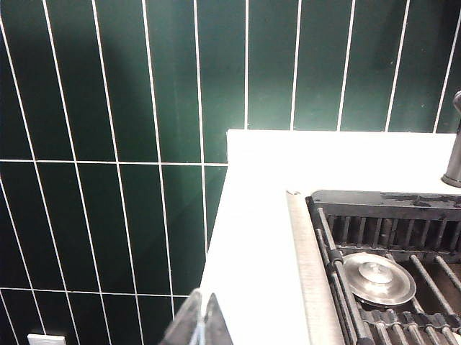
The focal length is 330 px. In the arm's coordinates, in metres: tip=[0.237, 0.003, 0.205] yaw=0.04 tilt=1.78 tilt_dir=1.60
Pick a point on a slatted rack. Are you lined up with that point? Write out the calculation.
Slatted rack: pixel (389, 316)
Where the gripper would land if lowered vertically: below the image
Offset right in the image: about 0.161 m
Offset up in the image: about 0.198 m
Image right, in the arm's axes = (cos(yaw), sin(yaw)) = (cos(0.04), sin(0.04)) = (0.999, 0.040)
Image up, in the arm's axes = (-sin(yaw), cos(yaw)) = (-0.040, 0.999)
Move = offset right * image right + offset up * image up = 0.161 * (0.999, 0.040) + 0.198 * (-0.040, 0.999) = (0.153, 0.204) m
New position = tip + move = (0.237, 0.003) + (0.153, 0.204) = (0.390, 0.207) m
Distance to move = sqrt(0.153^2 + 0.204^2) = 0.255 m
Lined up (within 0.02 m)? 0.255 >= 0.02, so no
